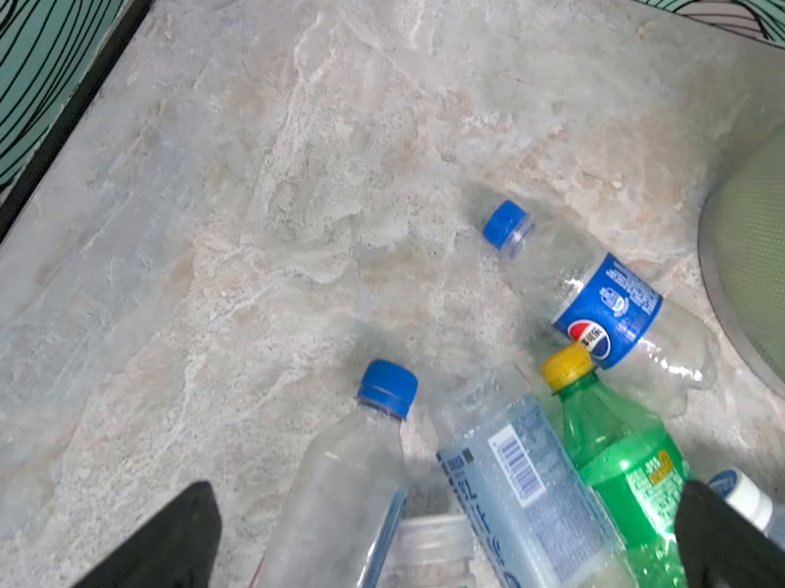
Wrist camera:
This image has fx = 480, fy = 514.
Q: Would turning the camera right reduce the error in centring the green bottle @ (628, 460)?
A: yes
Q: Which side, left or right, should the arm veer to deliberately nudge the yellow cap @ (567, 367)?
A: right
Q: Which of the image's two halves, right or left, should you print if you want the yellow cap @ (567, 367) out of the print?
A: left
